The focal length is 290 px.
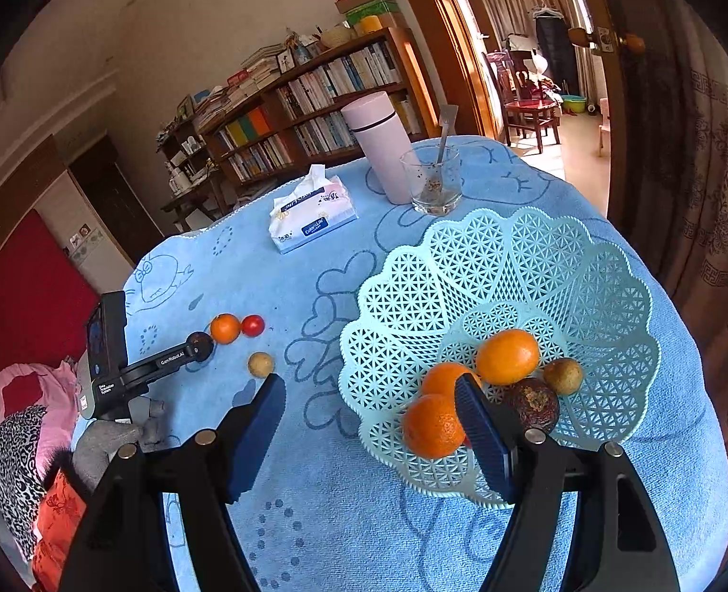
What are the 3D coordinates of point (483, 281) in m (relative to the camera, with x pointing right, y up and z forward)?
(0.104, 0.013, 0.239)

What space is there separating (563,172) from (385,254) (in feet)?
7.104

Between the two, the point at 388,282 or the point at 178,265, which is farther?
the point at 178,265

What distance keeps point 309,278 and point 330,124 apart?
4.330ft

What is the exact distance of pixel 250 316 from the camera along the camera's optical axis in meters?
0.324

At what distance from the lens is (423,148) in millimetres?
359

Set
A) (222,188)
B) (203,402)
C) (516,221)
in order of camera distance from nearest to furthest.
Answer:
(516,221) < (203,402) < (222,188)

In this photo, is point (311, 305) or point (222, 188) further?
point (222, 188)

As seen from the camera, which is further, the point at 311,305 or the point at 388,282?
the point at 311,305

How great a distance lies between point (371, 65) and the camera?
99.2 centimetres

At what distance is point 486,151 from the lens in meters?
0.400

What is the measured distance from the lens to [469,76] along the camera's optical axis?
39.32 inches

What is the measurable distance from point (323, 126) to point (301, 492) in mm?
1592

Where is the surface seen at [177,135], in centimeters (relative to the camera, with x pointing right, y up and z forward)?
(-170.3, 147.8, 198.0)

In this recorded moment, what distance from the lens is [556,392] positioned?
15.1 centimetres

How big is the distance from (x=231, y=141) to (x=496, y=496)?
2.315 m

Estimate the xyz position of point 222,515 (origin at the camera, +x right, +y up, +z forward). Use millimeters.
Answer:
(-33, -50, 47)

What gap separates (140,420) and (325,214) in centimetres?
35.0

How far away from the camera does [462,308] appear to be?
0.793 ft

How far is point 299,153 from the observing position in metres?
1.569

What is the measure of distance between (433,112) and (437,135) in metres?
0.114

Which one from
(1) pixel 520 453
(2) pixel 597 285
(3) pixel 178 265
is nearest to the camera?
(1) pixel 520 453

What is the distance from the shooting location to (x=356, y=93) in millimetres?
1131
